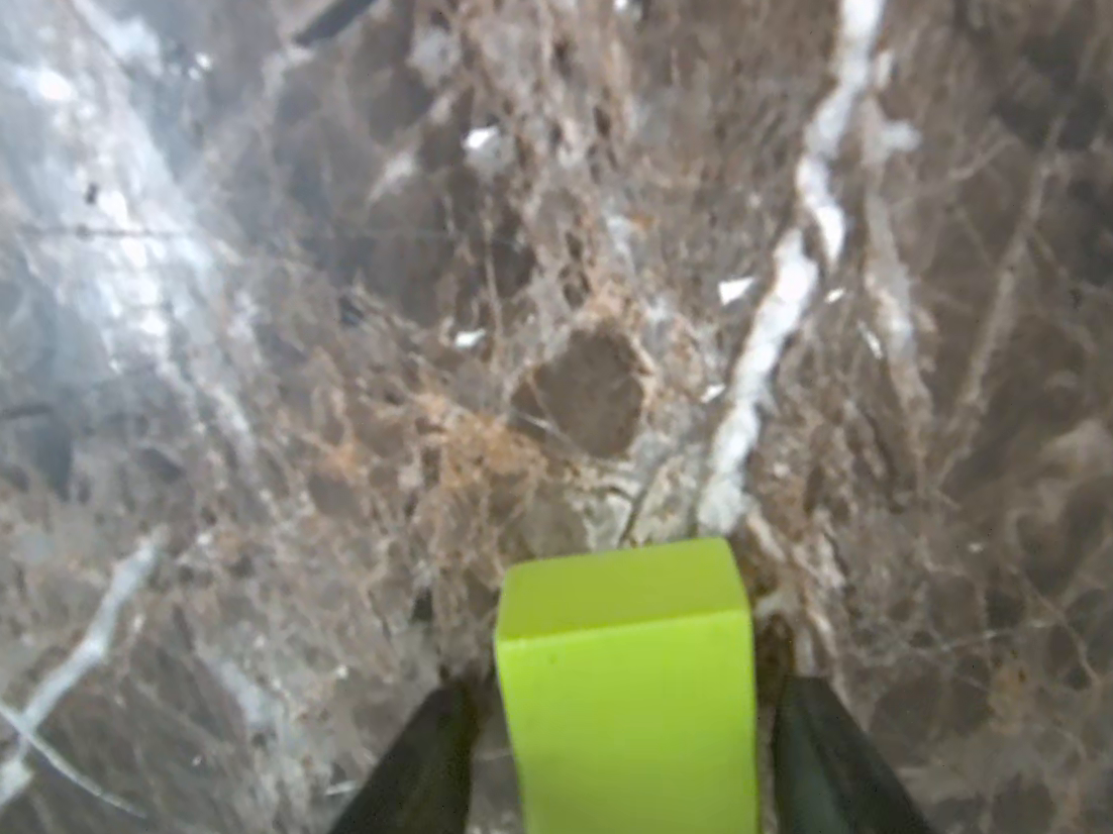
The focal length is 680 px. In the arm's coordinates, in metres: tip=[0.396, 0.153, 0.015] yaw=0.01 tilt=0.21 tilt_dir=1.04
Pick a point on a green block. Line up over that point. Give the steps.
Green block: at (626, 627)
Where the gripper would land: (631, 717)
Offset right in the picture ≈ -0.003 m
Offset up in the picture ≈ 0.023 m
Picture right, in the arm's axes = (cos(yaw), sin(yaw)) = (cos(0.01), sin(0.01)) = (1.000, 0.010)
Picture up, in the arm's axes = (-sin(yaw), cos(yaw)) = (-0.010, 1.000)
Move = offset right * picture right + offset up * picture up = -0.003 * (1.000, 0.010) + 0.023 * (-0.010, 1.000) = (-0.003, 0.023) m
New position = tip + move = (0.396, 0.153) + (-0.003, 0.023) = (0.393, 0.176) m
Distance to move = sqrt((-0.003)^2 + 0.023^2) = 0.023 m
Lined up already (within 0.02 m)? 0.023 >= 0.02, so no
